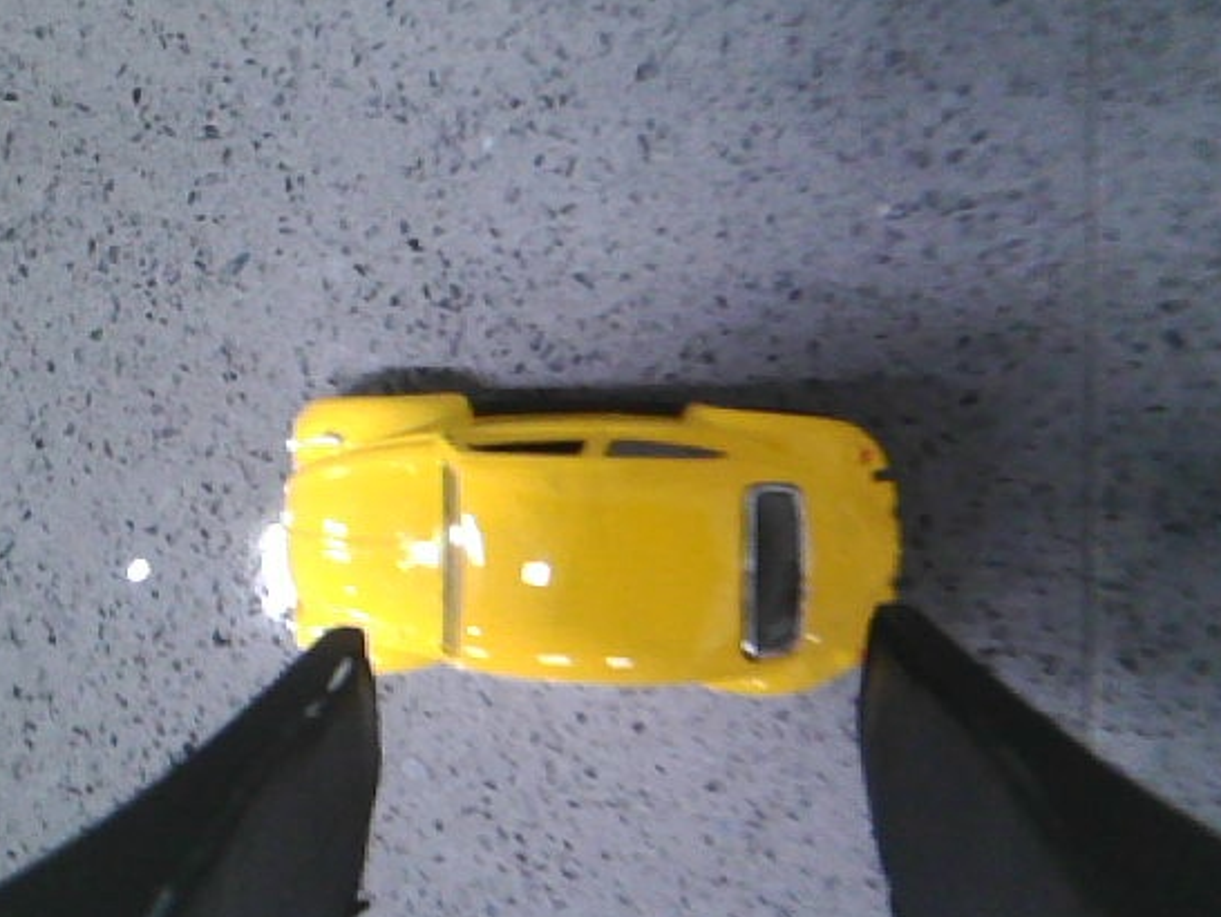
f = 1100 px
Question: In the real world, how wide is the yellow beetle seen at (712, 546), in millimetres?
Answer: About 42 mm.

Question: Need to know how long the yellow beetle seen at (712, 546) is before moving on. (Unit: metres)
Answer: About 0.10 m.

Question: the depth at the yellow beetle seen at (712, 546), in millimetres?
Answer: About 163 mm.

